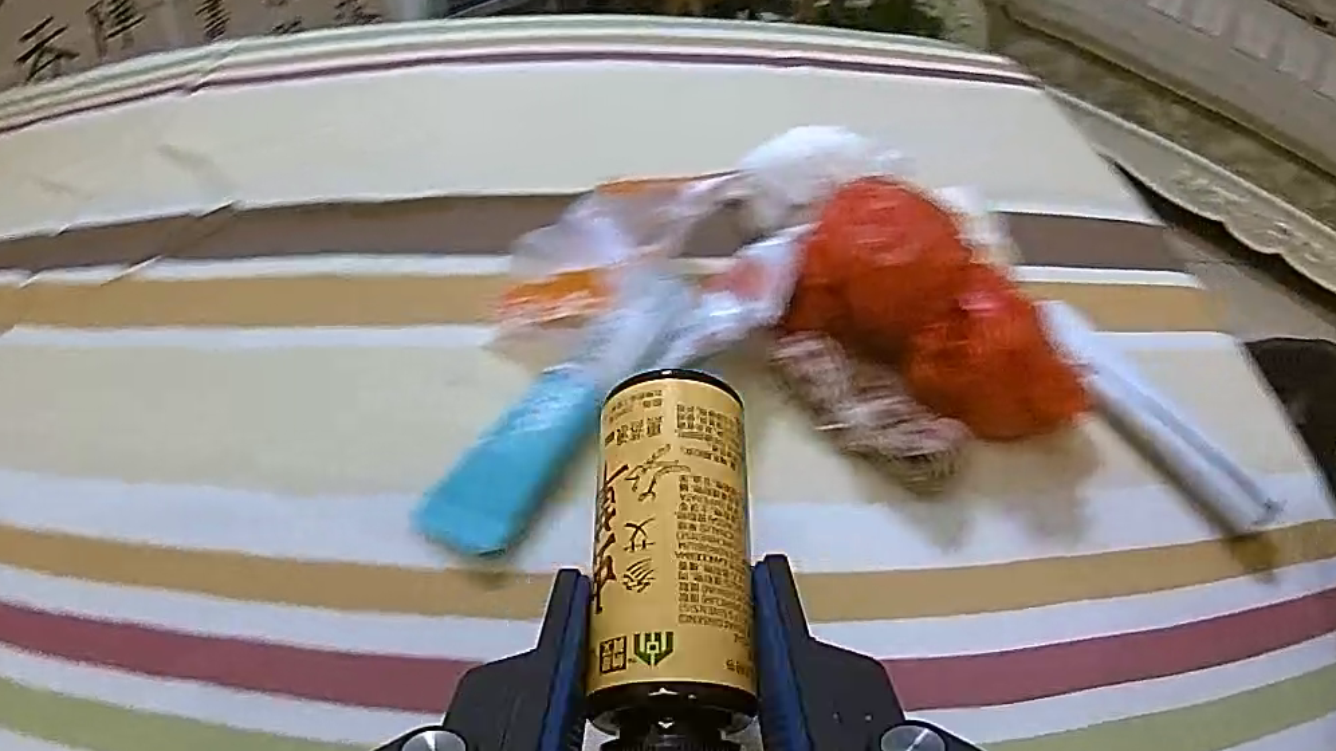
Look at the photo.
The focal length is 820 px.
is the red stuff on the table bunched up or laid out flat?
bunched up
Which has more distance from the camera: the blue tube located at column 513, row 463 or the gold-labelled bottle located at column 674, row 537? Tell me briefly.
The blue tube, I'd say.
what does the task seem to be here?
picking up or moving items on a table
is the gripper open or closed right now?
closed around something
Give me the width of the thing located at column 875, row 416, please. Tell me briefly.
0.021 m
